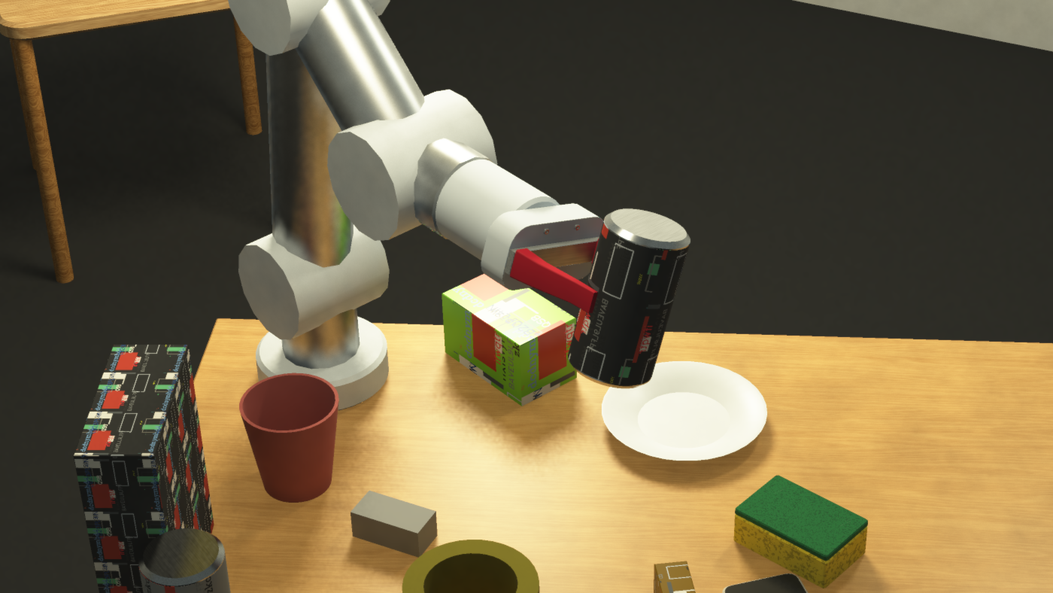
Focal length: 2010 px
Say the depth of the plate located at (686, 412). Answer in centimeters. 188 centimetres
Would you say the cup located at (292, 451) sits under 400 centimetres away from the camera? yes
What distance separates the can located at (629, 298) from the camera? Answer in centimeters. 148 centimetres
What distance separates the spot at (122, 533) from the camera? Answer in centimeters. 158 centimetres
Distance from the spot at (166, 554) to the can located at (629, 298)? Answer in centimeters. 41 centimetres
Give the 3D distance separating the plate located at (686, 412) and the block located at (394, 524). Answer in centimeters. 32 centimetres
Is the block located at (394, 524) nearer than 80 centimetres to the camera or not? no
